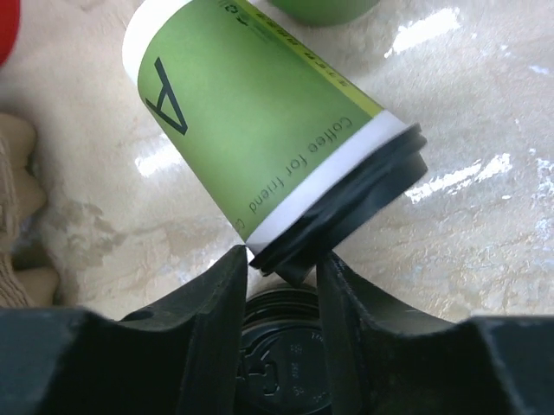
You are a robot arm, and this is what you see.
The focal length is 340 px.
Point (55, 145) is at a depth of 22.8 cm.
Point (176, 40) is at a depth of 12.9 cm.
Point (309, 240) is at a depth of 11.7 cm.
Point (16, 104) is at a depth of 22.6 cm.
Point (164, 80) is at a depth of 13.4 cm.
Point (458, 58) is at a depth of 16.5 cm.
